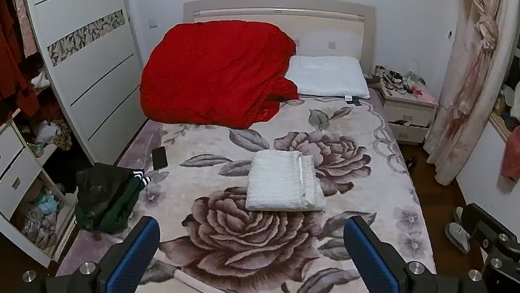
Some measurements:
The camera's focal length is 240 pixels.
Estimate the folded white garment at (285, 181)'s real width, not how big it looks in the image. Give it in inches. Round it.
10 inches

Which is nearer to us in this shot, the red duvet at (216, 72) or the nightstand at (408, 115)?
the red duvet

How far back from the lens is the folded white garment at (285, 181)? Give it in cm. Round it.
83 centimetres

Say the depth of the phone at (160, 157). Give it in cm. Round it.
107 centimetres

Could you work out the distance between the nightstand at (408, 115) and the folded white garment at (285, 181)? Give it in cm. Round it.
128 centimetres

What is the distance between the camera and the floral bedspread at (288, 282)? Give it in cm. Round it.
63 centimetres

